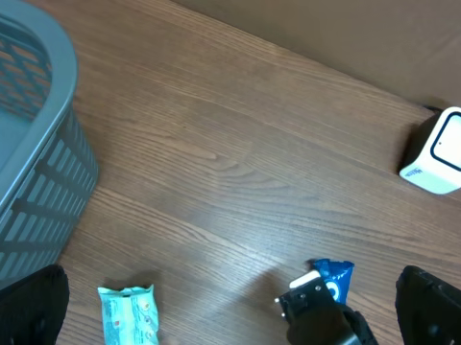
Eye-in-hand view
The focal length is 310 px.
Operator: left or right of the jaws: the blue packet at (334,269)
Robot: Right
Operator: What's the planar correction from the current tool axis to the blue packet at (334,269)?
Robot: 16.0 centimeters right, 26.5 centimeters down
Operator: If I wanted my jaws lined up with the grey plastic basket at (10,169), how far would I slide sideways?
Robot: 15.1 centimeters left
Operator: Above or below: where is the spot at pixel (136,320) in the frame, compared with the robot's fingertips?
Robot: Below
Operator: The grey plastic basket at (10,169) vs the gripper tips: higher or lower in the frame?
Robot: Higher
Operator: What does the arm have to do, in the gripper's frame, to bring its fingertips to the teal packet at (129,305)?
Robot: 13.2 centimeters left, 26.6 centimeters down, 22.2 centimeters forward
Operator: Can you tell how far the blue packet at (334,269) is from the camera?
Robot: 47.0 centimeters
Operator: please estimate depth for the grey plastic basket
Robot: 21.3 centimeters
